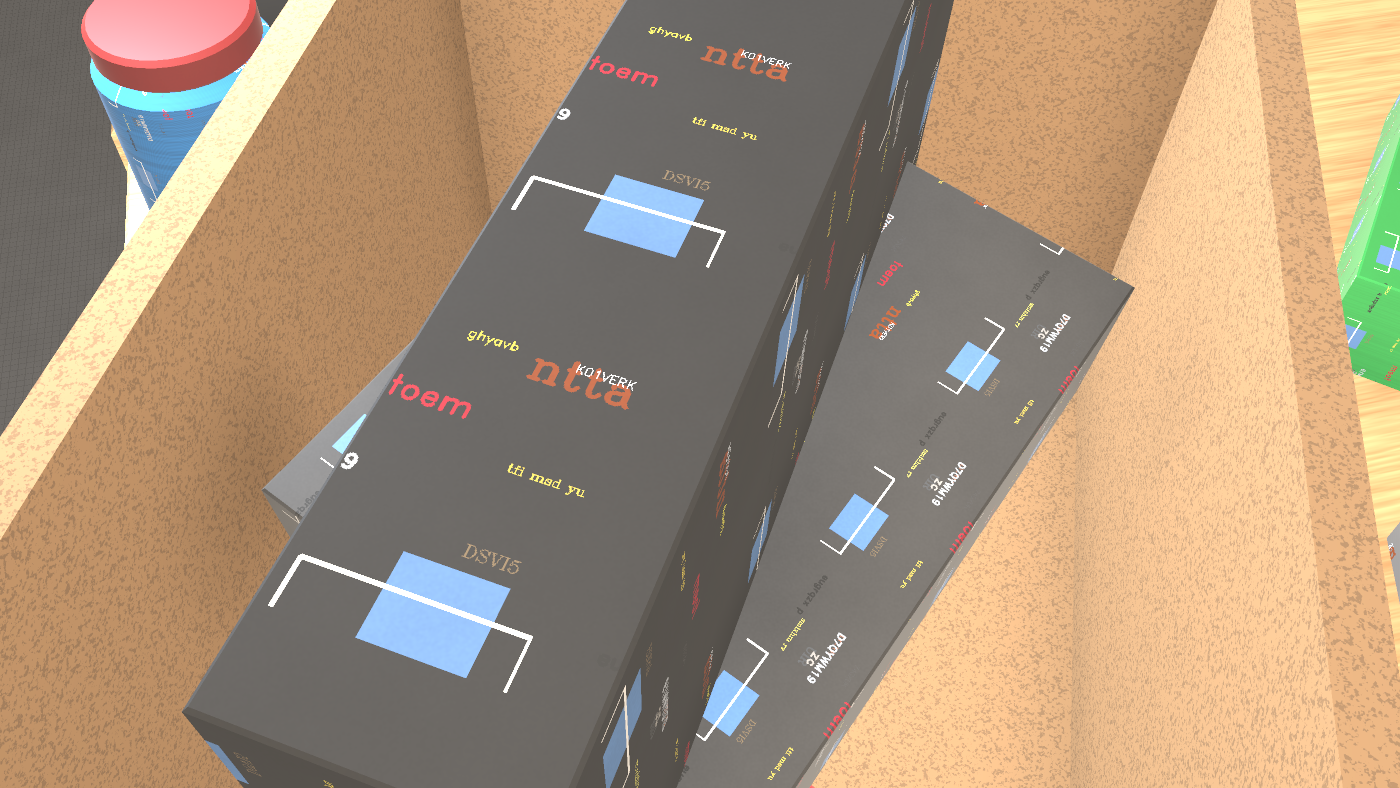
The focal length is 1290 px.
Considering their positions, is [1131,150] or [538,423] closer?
[538,423]

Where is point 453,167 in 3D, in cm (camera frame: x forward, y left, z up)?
(52.3, 10.0, 9.2)

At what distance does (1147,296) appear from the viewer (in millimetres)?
470

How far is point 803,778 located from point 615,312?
0.149 meters

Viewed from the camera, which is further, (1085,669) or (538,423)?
(1085,669)

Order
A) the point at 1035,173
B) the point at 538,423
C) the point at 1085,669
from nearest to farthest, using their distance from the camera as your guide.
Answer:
the point at 538,423, the point at 1085,669, the point at 1035,173

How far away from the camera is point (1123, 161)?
49.7cm

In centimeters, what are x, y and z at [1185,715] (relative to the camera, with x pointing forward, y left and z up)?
(34.5, -13.0, -8.6)

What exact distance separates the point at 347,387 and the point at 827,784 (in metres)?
0.221

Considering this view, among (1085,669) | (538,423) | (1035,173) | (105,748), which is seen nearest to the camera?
(538,423)

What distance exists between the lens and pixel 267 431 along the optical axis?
391 millimetres

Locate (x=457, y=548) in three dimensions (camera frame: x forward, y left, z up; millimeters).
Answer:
(200, 38, -24)

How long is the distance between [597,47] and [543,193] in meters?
0.043

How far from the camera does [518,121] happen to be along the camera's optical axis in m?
0.541

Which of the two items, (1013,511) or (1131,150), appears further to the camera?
(1013,511)

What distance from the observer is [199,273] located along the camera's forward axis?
33.5 centimetres

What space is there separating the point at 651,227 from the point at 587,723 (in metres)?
0.096

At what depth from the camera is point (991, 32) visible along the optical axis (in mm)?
464

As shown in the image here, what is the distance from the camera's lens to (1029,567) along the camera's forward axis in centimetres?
52.2

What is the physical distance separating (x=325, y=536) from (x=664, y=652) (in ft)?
0.200

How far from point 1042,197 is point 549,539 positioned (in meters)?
0.370

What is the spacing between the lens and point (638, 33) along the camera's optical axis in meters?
0.270

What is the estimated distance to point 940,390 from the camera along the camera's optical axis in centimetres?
36.8
